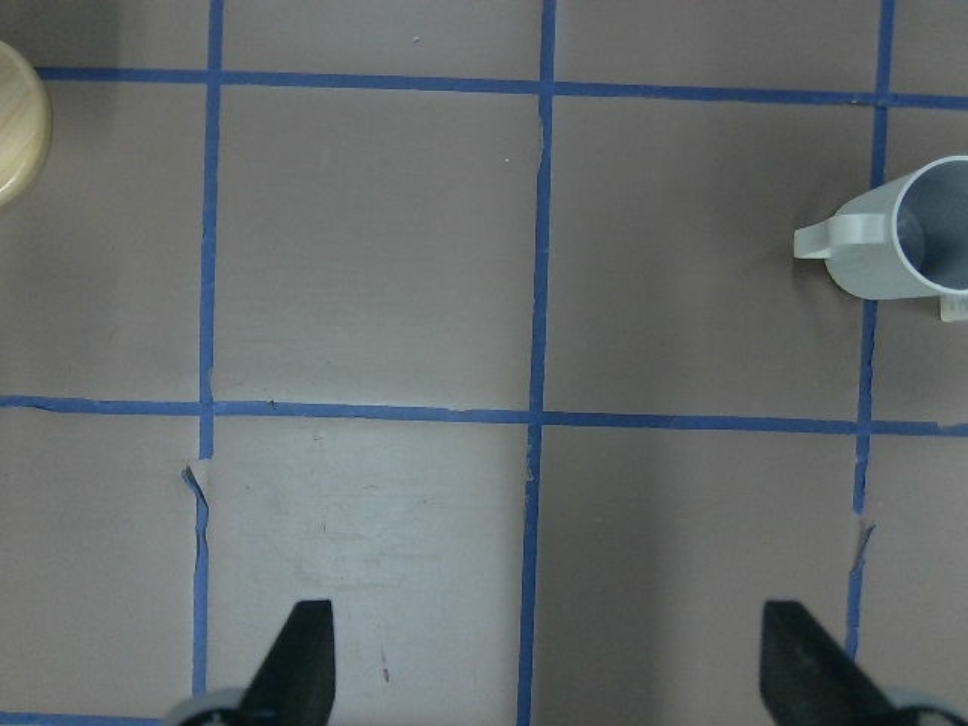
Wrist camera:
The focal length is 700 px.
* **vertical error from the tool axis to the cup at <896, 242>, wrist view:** 10.1 cm up
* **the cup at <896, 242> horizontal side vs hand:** Right
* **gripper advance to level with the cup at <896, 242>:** 27.4 cm
